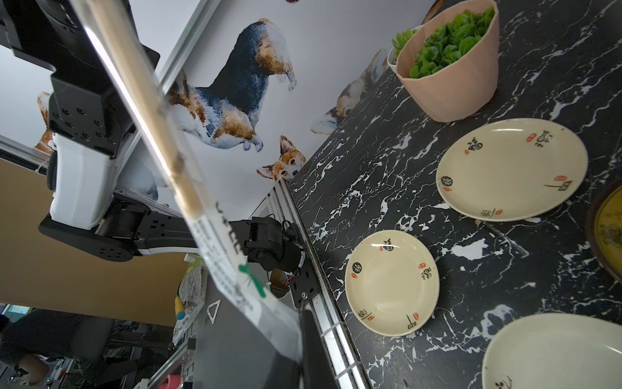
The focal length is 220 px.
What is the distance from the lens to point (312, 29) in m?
0.540

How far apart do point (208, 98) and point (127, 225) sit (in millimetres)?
344

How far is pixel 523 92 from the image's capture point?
329mm

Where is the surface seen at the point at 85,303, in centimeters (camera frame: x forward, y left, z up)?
(94.1, 93.7, -43.0)

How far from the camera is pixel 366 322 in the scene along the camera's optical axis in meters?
0.336

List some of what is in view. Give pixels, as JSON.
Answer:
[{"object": "disposable chopsticks", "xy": [161, 142]}]

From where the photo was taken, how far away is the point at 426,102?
0.366m

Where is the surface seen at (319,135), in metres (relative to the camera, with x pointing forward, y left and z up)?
(0.708, -0.056, 0.186)

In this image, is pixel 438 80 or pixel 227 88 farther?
pixel 227 88

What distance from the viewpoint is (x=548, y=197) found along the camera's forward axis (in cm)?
25.4

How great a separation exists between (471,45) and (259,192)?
0.626 meters

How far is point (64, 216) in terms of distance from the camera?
0.942ft

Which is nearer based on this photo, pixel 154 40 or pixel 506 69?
pixel 506 69

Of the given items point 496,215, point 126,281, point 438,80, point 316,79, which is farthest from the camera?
point 126,281

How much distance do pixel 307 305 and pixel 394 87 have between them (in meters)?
0.524

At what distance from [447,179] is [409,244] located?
4.48 inches

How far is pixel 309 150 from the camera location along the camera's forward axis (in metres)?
0.727

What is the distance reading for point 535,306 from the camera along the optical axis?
23.3 centimetres
